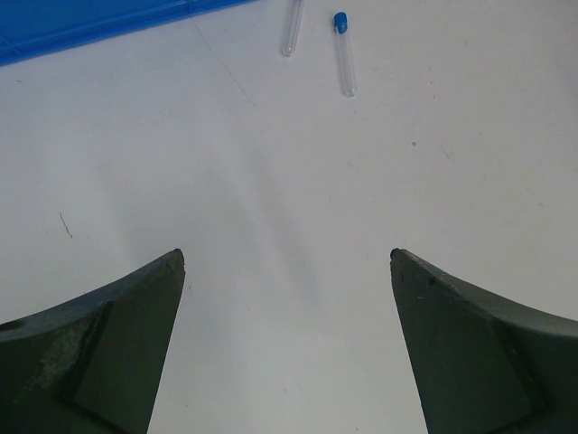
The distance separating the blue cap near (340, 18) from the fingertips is 309 millimeters.
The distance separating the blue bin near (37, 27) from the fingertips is 324 millimeters.
